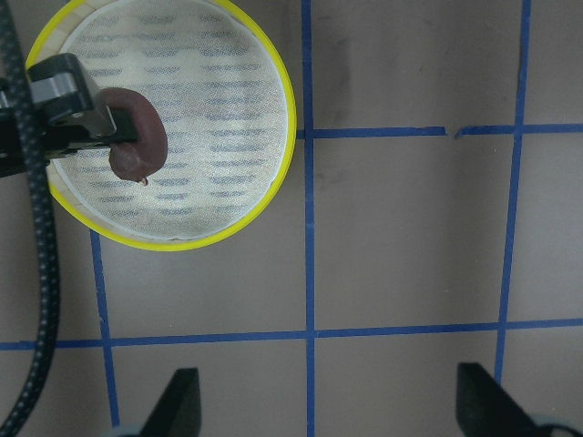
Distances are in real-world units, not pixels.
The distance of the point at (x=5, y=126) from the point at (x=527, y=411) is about 25.2 inches.
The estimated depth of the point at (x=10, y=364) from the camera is 19.8 inches.
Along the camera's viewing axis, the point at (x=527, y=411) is 21.6 inches out.
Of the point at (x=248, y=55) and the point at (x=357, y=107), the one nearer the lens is the point at (x=248, y=55).
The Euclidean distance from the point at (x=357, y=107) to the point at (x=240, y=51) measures 6.1 inches.
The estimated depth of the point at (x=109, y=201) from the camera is 15.0 inches.
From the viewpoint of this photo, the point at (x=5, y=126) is 7.3 inches away.
